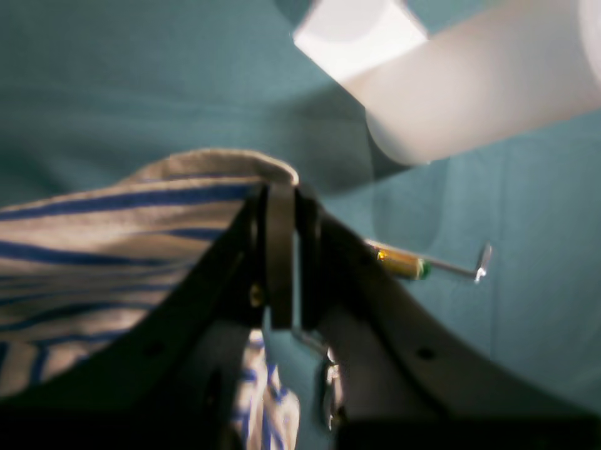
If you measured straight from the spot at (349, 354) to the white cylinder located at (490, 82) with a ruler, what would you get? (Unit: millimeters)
157 mm
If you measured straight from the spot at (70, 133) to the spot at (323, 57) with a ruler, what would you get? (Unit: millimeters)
162 mm
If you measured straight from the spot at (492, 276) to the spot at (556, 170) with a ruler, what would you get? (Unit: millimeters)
128 mm
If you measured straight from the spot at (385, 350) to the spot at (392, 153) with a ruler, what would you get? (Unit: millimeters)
214 mm
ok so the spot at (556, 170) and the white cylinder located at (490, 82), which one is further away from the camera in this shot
The spot at (556, 170)
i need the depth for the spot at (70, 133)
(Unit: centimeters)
17.8 cm
